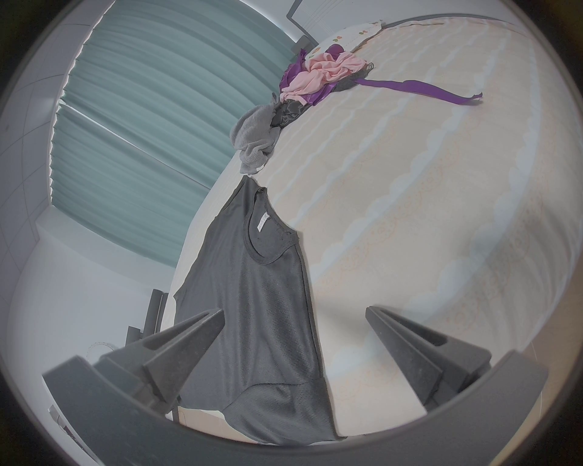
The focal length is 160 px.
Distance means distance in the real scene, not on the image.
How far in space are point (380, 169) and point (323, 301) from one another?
0.13 metres

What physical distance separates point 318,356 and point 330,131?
295 millimetres

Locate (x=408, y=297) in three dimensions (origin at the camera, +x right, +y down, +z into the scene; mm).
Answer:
(73, 40, 80)

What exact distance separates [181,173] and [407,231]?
77.46 inches

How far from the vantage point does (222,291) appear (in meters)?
0.26

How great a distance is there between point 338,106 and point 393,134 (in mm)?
182

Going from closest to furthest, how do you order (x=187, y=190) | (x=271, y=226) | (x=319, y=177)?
(x=319, y=177) < (x=271, y=226) < (x=187, y=190)

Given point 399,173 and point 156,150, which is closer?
point 399,173

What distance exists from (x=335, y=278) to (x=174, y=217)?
2.27 meters

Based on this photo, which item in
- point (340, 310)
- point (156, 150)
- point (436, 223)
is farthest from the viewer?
point (156, 150)

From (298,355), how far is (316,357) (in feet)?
0.06

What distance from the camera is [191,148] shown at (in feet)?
4.28

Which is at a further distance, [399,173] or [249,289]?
[249,289]

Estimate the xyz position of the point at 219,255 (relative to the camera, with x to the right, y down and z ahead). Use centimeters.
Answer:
(-16.4, 5.1, 33.7)

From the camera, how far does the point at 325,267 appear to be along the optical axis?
138 mm

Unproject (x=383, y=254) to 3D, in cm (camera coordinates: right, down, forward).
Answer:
(6.7, 1.6, 10.4)

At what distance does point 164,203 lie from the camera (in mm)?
1597

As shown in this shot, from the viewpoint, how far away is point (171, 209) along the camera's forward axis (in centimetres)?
167.7

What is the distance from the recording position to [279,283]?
0.17 meters

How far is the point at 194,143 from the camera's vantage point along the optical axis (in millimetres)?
1285

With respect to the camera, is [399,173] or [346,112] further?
[346,112]

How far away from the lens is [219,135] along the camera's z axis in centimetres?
131.1

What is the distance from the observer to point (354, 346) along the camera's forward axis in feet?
0.30
